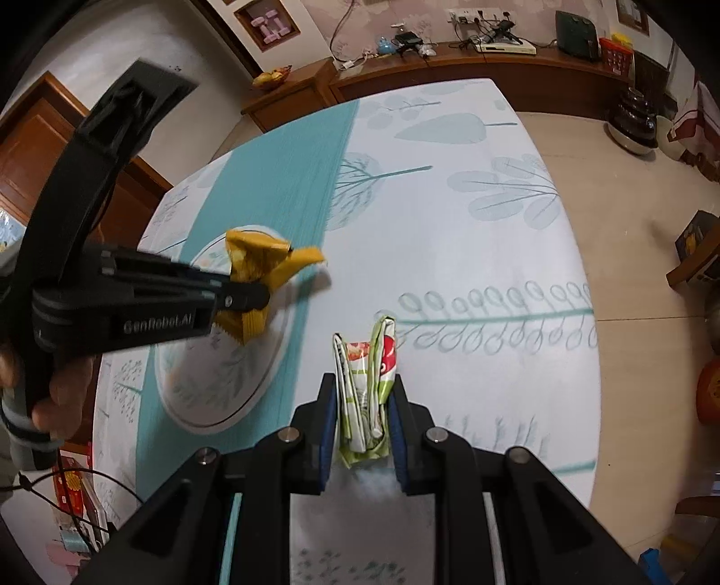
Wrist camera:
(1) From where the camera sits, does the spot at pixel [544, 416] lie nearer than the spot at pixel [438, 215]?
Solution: Yes
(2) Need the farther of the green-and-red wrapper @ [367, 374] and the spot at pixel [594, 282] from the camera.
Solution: spot at pixel [594, 282]
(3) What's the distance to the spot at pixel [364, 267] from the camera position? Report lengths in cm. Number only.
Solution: 18
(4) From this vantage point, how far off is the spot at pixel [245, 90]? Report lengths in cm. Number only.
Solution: 211
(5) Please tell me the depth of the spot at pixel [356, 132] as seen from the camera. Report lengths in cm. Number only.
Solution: 25
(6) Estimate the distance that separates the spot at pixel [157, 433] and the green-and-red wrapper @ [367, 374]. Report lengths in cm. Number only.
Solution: 24
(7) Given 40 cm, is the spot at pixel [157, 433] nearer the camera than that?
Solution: Yes
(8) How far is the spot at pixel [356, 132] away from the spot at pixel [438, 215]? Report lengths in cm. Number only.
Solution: 15
